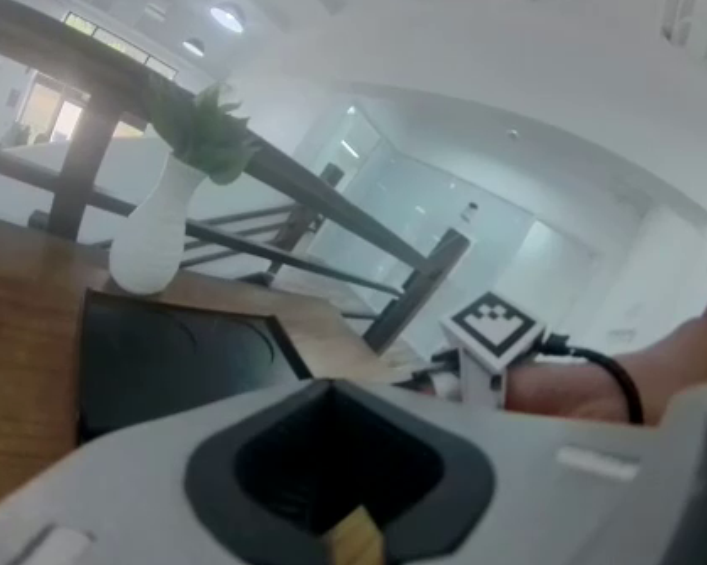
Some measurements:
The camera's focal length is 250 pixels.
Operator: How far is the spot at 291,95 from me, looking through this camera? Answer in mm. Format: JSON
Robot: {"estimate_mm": 3332}
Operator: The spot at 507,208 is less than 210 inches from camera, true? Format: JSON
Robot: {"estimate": true}
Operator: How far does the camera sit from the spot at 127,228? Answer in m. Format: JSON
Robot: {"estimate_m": 0.253}
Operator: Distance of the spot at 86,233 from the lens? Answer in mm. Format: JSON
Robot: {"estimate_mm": 1242}
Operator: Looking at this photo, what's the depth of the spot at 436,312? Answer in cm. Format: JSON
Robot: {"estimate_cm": 357.0}
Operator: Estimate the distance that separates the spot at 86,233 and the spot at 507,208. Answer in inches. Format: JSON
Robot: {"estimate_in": 178.6}
